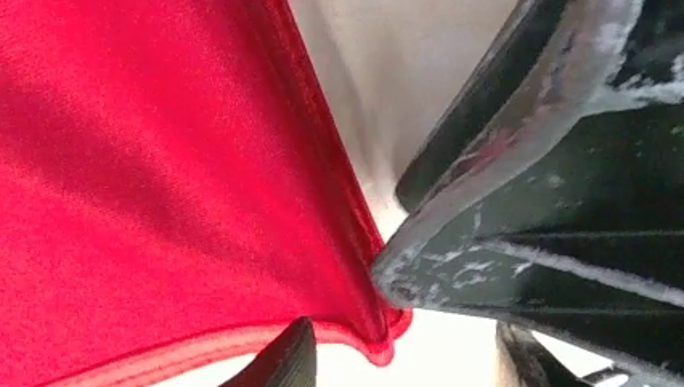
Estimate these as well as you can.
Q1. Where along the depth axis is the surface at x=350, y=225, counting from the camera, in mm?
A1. Depth: 156 millimeters.

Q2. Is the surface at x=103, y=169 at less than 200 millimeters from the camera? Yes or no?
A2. Yes

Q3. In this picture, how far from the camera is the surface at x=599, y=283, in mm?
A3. That's 110 millimeters.

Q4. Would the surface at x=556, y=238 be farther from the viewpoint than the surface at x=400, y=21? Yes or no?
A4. No

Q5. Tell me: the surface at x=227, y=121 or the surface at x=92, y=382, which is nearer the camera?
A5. It's the surface at x=227, y=121.

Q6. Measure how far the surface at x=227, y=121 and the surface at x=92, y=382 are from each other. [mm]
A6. Close to 85 millimeters.

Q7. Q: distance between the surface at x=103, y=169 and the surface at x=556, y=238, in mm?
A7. Somewhere around 92 millimeters.

